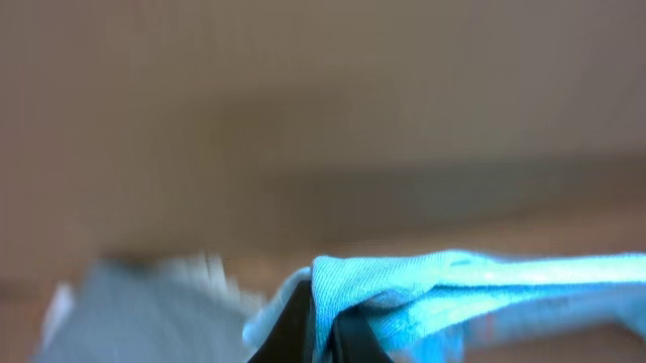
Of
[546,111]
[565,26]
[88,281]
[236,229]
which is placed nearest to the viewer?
[565,26]

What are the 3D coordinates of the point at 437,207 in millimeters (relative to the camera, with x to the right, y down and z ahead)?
(153, 34, 443)

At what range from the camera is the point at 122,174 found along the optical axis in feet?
1.011

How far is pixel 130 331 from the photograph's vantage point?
413mm

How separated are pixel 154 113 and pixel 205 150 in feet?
0.177

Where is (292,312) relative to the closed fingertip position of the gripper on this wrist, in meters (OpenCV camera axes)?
(-0.006, -0.005, -0.022)

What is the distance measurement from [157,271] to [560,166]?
0.564m

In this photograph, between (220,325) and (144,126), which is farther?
(220,325)

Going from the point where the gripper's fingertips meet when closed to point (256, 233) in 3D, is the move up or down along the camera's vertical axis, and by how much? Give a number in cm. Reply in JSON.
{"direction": "down", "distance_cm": 3.3}

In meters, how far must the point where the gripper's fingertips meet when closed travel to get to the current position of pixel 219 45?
0.192

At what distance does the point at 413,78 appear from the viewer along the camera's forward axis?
0.864 ft

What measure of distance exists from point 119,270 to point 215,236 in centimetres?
15.9

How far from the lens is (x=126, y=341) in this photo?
0.410 metres

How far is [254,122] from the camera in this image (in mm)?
278

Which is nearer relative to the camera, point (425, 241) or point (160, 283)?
point (160, 283)

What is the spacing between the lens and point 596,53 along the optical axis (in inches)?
10.79

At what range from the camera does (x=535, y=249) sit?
1.826 feet

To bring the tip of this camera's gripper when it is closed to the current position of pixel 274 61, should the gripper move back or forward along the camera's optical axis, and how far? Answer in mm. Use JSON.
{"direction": "forward", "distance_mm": 139}

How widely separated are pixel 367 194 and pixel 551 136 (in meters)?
0.211

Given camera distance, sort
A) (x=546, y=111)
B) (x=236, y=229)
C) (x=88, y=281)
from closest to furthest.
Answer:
1. (x=546, y=111)
2. (x=236, y=229)
3. (x=88, y=281)

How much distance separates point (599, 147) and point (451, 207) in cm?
18.3

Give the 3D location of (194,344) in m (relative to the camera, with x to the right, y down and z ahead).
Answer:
(-0.164, 0.204, 0.410)

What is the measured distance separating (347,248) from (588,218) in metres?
0.407

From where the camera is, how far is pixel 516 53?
0.261 m

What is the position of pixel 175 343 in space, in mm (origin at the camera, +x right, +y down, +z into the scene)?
(-187, 202, 408)

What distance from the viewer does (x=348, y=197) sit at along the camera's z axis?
0.392 meters

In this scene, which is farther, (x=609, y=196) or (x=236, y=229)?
(x=609, y=196)
